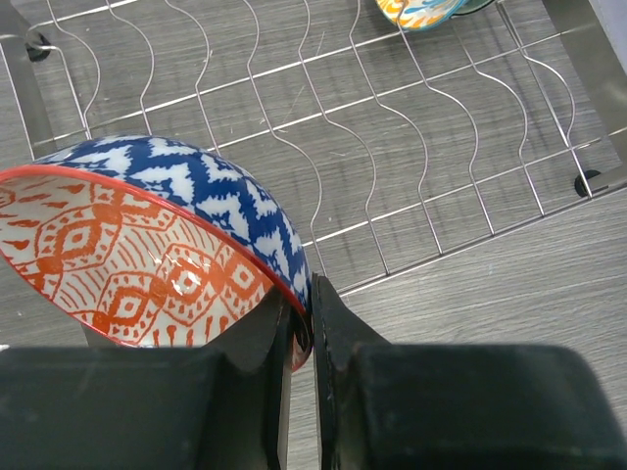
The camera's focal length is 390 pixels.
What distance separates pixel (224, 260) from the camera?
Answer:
Maybe 7in.
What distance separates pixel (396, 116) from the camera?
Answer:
Maybe 13in.
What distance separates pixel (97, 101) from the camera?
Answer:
Maybe 12in.
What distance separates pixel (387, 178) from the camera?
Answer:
Maybe 12in.
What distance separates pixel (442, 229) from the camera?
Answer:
Maybe 12in.
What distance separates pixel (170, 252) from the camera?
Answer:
Maybe 7in.
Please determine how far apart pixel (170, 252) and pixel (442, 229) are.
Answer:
My estimate is 8in.
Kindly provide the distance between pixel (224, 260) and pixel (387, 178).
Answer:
7in
